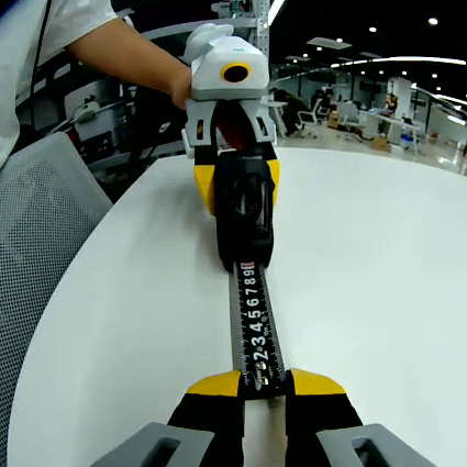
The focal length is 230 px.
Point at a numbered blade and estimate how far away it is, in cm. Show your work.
Position in the image: (255, 338)
Edge pixels: (233, 332), (274, 326)
Size in pixels = sqrt((274 - 233)^2 + (332 - 326)^2) = 41 px
True size: about 2.4 cm
Depth = focal length * true size / size in pixels = 230 * 2.4 / 41 = 13.5 cm
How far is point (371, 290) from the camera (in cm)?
17.5
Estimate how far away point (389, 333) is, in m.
0.14
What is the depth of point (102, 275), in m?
0.18
